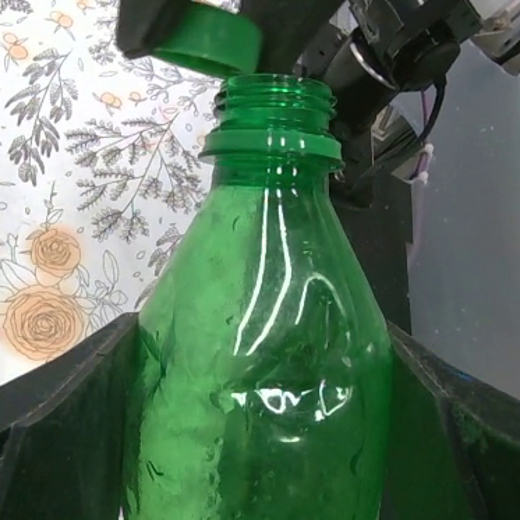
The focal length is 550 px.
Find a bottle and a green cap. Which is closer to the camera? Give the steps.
Bottle: pixel (260, 396), depth ≈ 9.7 cm
Green cap: pixel (215, 42), depth ≈ 12.1 cm
Depths: 9.7 < 12.1
Closer: bottle
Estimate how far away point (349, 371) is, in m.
0.10
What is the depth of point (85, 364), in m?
0.10
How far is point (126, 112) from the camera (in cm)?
36.3
